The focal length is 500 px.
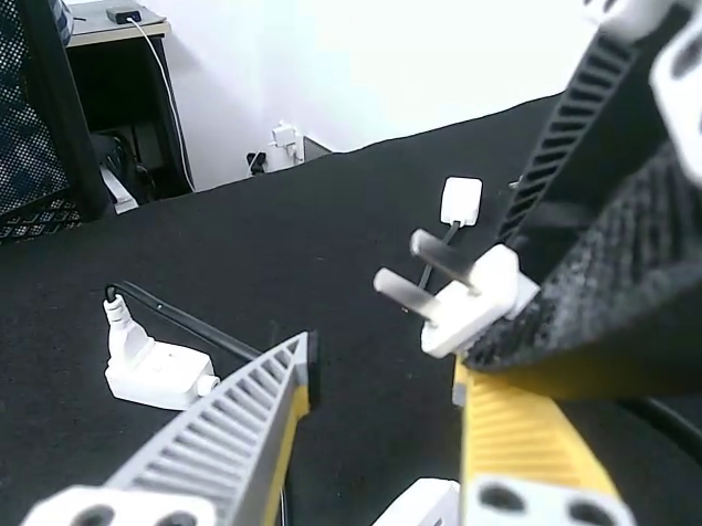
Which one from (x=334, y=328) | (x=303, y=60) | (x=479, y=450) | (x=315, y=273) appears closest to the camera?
(x=479, y=450)

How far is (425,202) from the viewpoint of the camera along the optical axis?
0.478 metres

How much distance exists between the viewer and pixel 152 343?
271 millimetres

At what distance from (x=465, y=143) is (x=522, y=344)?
55.6 cm

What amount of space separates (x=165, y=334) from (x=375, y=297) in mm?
143

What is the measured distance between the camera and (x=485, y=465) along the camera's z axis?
3.33 inches

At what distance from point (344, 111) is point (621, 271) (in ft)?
3.522

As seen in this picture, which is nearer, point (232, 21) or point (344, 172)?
point (344, 172)

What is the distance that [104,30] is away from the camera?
3.454 feet

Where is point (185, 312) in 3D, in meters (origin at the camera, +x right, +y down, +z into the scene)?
(-0.114, 0.034, 0.345)

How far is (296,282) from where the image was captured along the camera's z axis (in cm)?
37.2

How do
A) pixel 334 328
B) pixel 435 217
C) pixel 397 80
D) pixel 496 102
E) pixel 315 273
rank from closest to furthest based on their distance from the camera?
pixel 334 328 → pixel 315 273 → pixel 435 217 → pixel 496 102 → pixel 397 80

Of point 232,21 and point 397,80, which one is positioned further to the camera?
point 232,21

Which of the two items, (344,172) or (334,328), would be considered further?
(344,172)

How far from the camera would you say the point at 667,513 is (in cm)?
22.5

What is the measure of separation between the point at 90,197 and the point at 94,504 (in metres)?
0.570

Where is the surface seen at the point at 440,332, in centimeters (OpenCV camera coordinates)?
(1.9, 1.5, 10.7)

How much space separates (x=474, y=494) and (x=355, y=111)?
1.049 m

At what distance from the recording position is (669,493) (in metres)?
0.233

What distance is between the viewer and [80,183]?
55.1 centimetres

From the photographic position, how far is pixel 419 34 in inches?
33.81

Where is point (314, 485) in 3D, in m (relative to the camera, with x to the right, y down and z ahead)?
(-0.017, 0.104, 0.236)

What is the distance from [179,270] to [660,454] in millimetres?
328
